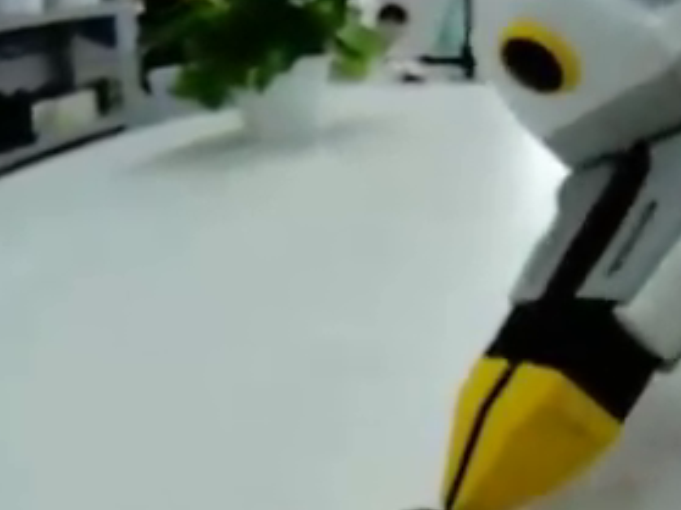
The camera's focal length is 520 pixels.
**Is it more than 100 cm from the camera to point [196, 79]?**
no

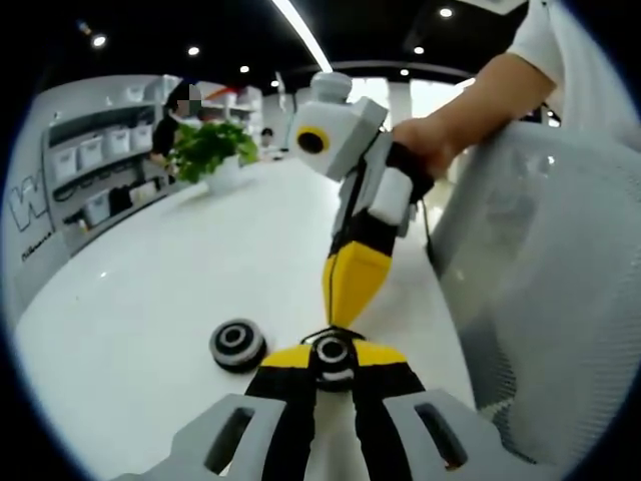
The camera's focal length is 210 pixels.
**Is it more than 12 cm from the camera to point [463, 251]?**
yes

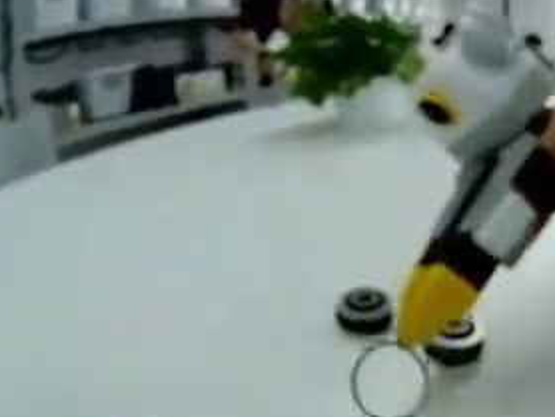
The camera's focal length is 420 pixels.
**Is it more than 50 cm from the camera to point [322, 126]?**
yes

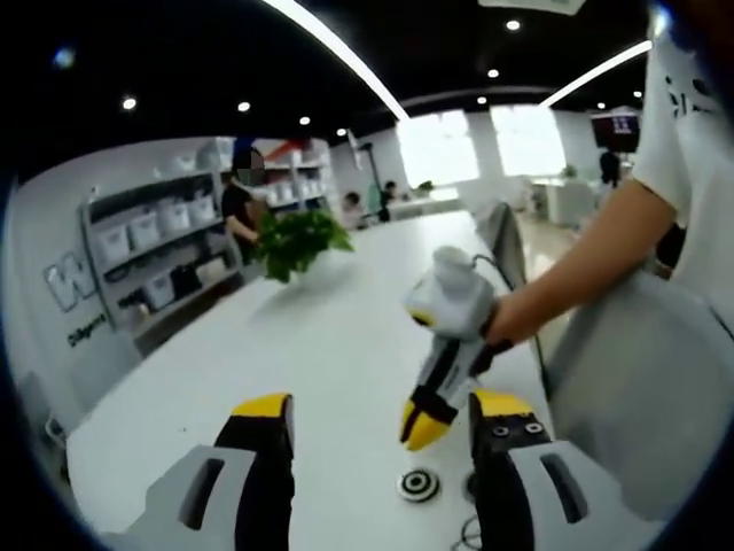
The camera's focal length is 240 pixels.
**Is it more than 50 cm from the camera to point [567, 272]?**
no

